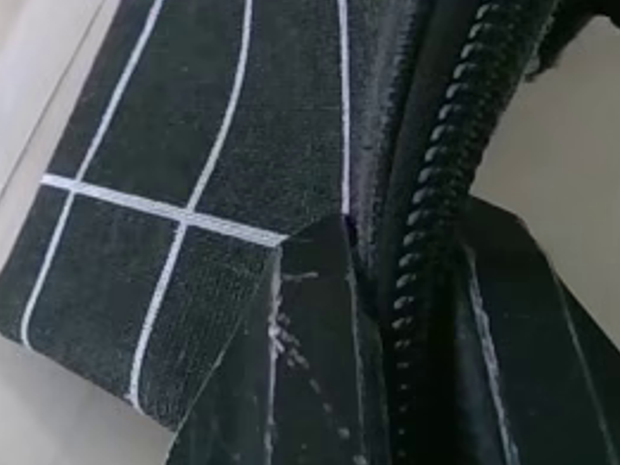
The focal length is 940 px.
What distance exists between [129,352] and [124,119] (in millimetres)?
43

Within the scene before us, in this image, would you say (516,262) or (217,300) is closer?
(516,262)

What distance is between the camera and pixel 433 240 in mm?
72

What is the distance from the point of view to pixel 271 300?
0.230ft

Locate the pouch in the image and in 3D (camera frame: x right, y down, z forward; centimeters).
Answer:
(257, 72), at (-0.7, -2.2, 12.6)

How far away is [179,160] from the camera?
13.9cm

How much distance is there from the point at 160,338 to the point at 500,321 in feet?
0.233

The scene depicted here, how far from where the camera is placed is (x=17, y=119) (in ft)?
0.621

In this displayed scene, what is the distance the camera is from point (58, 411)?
0.163 m

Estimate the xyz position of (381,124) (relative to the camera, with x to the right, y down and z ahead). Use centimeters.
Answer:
(0.6, -0.9, 7.5)

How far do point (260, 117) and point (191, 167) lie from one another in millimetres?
17

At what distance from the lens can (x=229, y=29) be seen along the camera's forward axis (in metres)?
0.138

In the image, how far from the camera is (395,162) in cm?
7.3

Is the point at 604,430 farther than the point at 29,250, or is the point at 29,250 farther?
the point at 29,250

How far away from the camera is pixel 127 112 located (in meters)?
0.160

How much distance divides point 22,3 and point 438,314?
155 millimetres

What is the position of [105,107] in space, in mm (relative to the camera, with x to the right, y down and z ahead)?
(-37, -22, 167)
